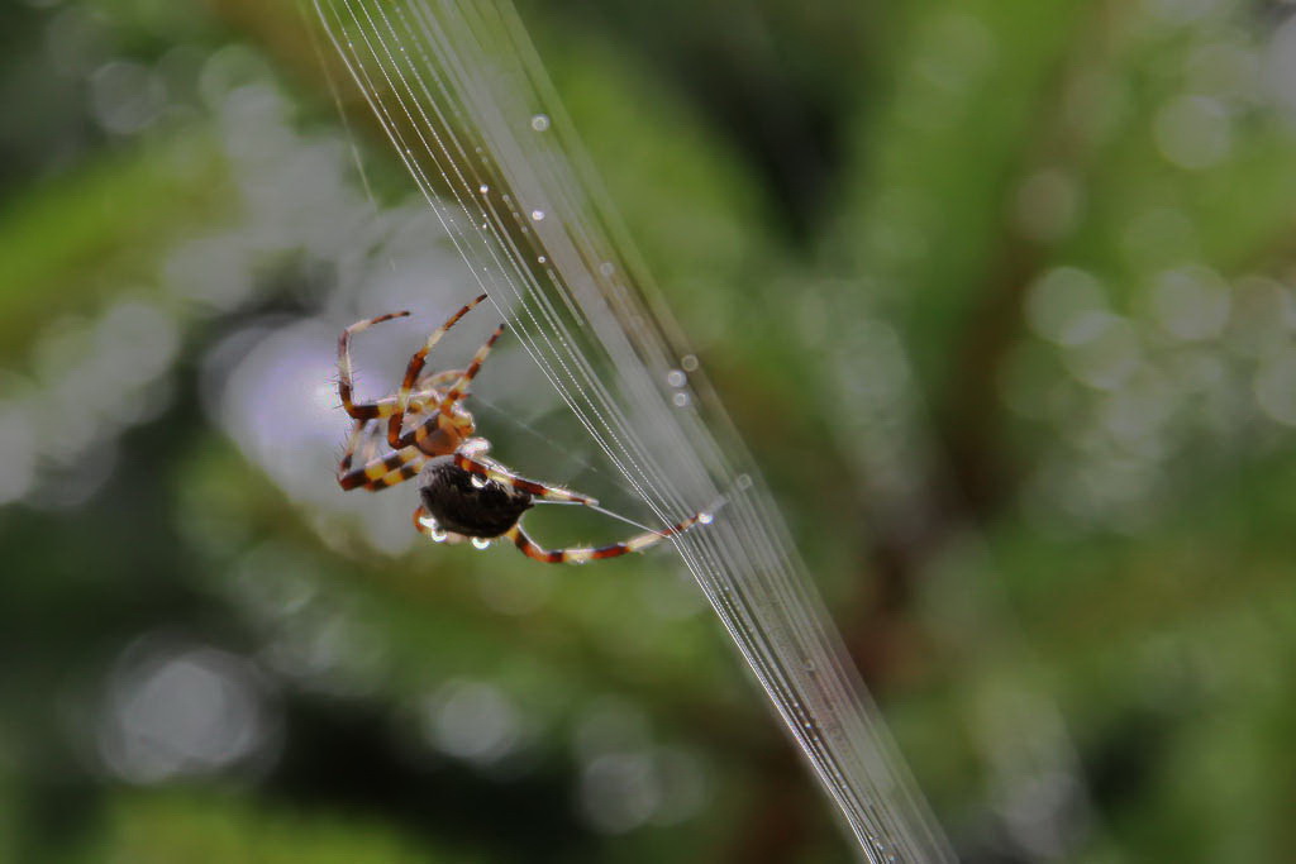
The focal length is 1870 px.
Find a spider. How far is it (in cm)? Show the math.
Pixel: (453, 457)
Endpoints: (337, 364), (616, 555)
Apparent span = √((616 − 337)² + (555 − 364)²) = 338 px
Physical span ≈ 2.1 cm
Distance from the camera = focal length × physical span ÷ apparent span = 1870 × 2.1 ÷ 338 = 11.6 cm
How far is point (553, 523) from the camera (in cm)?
10.8
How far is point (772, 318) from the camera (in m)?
0.10
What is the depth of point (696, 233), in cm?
10.2
